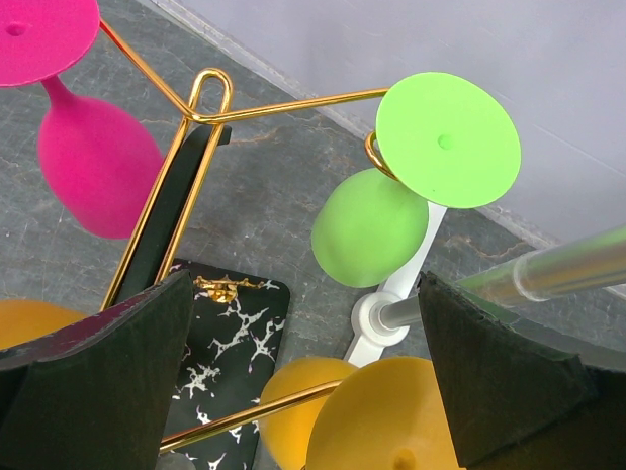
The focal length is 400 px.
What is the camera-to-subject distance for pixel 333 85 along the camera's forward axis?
47.6 cm

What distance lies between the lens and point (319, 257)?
31.8 centimetres

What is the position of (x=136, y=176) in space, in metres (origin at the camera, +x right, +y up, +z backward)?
(-0.123, 0.041, -0.271)

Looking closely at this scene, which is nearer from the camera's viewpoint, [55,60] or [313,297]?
[55,60]

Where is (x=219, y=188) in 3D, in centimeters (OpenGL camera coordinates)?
(-11.0, 5.5, -46.7)

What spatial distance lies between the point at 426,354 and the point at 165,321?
37.3cm

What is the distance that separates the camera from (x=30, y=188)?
43.8 cm

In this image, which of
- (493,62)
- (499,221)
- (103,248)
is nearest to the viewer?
(493,62)

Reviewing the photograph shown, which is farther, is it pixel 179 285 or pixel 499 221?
pixel 499 221

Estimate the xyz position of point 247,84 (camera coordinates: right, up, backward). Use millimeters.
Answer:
(-87, 198, -519)

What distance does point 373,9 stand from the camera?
36.2 centimetres

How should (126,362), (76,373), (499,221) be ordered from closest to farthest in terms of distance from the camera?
(76,373) → (126,362) → (499,221)

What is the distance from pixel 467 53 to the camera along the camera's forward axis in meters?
0.343

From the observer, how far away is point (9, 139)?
1.489 ft

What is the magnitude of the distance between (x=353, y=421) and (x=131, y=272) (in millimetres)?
102

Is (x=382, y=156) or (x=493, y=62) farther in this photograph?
(x=493, y=62)

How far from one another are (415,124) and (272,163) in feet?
1.017

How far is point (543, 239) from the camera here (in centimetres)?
48.5

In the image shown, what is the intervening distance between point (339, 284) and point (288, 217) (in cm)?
9.8

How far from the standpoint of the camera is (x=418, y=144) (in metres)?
0.192

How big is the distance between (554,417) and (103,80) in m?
0.573

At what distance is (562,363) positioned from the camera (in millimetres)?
68

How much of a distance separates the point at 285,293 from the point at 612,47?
340 mm
